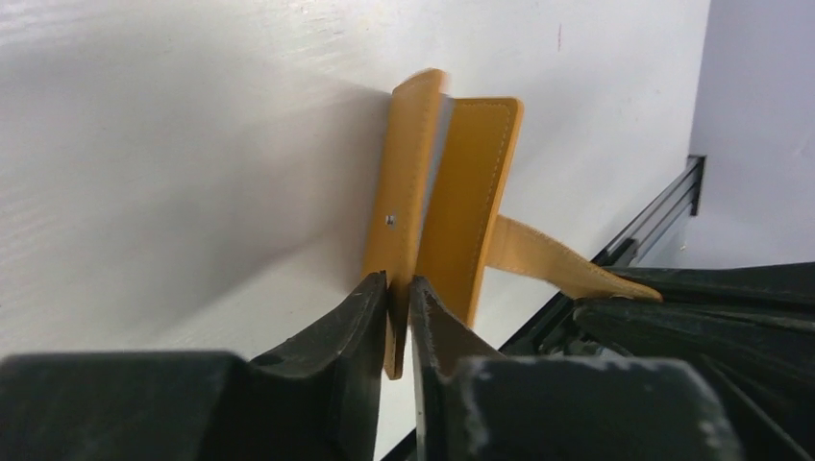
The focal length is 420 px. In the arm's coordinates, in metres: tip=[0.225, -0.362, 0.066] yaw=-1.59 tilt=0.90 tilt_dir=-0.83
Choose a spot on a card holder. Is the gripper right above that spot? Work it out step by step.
Card holder: at (404, 202)
Where the gripper would land: (317, 241)
Gap right in the image ≈ 0.006 m
Gap up in the image ≈ 0.027 m
Image right, in the arm's axes = (cos(yaw), sin(yaw)) = (cos(-1.59), sin(-1.59)) = (-0.019, -1.000)
Image up, in the arm's axes = (-sin(yaw), cos(yaw)) = (1.000, -0.019)
Move = gap right * image right + gap up * image up = 0.006 * (-0.019, -1.000) + 0.027 * (1.000, -0.019) = (0.027, -0.007) m
New position = tip + move = (0.225, -0.362) + (0.027, -0.007) = (0.252, -0.369) m
Length of the move = sqrt(0.027^2 + (-0.007)^2) = 0.028 m
Lined up (within 0.02 m)? 0.028 >= 0.02, so no
